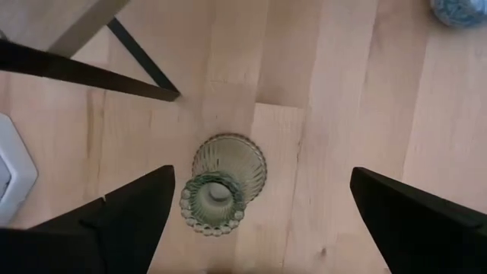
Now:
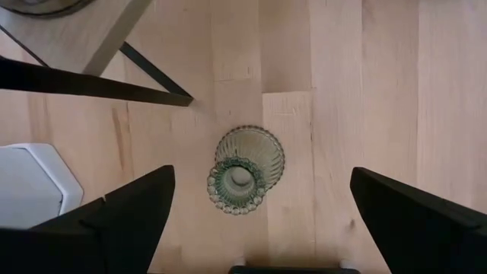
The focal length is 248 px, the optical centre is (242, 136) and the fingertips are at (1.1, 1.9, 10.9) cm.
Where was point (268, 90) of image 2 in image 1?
[261, 101]
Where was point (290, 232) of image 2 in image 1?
[259, 251]
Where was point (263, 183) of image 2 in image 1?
[242, 205]
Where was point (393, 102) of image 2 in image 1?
[385, 135]
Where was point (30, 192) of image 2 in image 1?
out of view
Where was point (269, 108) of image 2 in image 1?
[260, 119]
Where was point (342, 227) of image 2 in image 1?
[313, 253]
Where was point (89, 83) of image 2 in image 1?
[57, 65]
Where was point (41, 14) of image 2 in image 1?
out of view
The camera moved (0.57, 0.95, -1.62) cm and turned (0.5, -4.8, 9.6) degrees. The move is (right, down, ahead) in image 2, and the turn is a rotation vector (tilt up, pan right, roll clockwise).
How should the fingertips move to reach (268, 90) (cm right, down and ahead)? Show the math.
Match in image 1: (261, 101)
Lens distortion: small
With the camera's turn undone = (261, 101) rotated by (-0.5, 4.8, -9.6) degrees = (276, 98)
Parallax in x = 276 - 268 = 8 px, too small to triangulate
Depth ≈ 23.8 cm
Right of the camera = (x - centre x) * depth / focal length = (268 - 242) * 23.8 / 248 = 2.5 cm
Down from the camera = (y - centre y) * depth / focal length = (90 - 136) * 23.8 / 248 = -4.4 cm
Offset = (right, down, depth) - fingertips = (2.5, -4.4, 23.8) - (1.1, 1.9, 10.9) = (1.4, -6.3, 12.9) cm
Would the fingertips close on that exact spot? no
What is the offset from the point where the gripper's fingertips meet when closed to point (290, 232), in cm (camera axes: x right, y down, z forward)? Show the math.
Match in image 1: (259, 251)
Lens distortion: small
With the camera's turn undone = (259, 251) rotated by (-0.5, 4.8, -9.6) degrees = (300, 249)
Parallax in y = 249 - 232 = 17 px
Pixels from centre = 249 - 136 = 113 px
Depth = (focal length * move down - pixels from centre * move ahead) / parallax = (248 * 0.95 - 113 * (-1.62)) / 17 = (235.6 - (-183.06)) / 17 = 418.66 / 17 = 24.6 cm
Right of the camera = (x - centre x) * depth / focal length = (290 - 242) * 24.6 / 248 = 4.8 cm
Down from the camera = (y - centre y) * depth / focal length = (232 - 136) * 24.6 / 248 = 9.5 cm
Offset = (right, down, depth) - fingertips = (4.8, 9.5, 24.6) - (1.1, 1.9, 10.9) = (3.7, 7.6, 13.7) cm
Would the fingertips close on that exact spot? no
